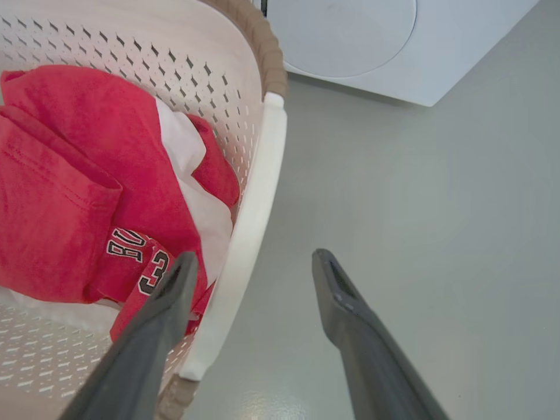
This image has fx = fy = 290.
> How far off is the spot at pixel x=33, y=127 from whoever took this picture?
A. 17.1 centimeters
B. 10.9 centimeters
A.
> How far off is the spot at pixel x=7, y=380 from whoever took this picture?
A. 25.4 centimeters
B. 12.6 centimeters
B.
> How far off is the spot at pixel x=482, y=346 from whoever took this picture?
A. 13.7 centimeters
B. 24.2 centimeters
B.
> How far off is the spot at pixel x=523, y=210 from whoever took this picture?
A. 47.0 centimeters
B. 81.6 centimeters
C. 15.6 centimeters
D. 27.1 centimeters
D.
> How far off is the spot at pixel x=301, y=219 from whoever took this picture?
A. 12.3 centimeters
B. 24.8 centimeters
B.
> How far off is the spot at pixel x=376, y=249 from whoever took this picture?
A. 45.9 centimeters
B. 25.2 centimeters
B.
